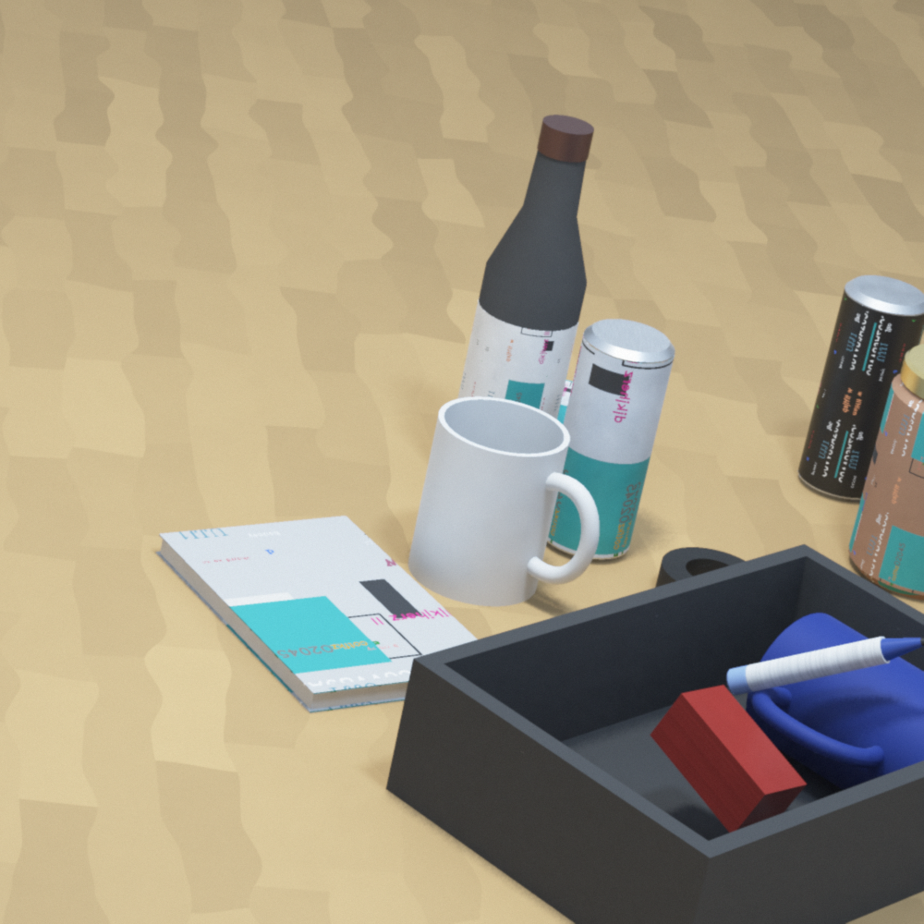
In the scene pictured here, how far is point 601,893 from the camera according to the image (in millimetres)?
1639

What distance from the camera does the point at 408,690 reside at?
1.711 meters

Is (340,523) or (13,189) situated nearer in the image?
(340,523)

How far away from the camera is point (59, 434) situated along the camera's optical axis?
2.032 meters

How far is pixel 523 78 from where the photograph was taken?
9.150ft

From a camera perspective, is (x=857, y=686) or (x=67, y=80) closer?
(x=857, y=686)

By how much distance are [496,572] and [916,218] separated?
841mm

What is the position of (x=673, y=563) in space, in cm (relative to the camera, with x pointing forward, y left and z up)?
(198.8, -12.0, -5.8)

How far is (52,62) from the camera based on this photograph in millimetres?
2610

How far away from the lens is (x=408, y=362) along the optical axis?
222.5cm

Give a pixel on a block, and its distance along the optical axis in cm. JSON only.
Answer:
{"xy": [726, 758], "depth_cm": 170.2}

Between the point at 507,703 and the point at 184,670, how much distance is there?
17.4 cm

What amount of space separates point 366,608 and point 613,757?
0.553 ft

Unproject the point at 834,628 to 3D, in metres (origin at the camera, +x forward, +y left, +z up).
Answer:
(1.818, -0.195, -0.087)

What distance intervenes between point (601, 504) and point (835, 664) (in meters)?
0.269

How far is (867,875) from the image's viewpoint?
1.697m

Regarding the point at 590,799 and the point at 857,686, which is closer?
the point at 590,799

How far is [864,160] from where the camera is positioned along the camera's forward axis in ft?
9.072
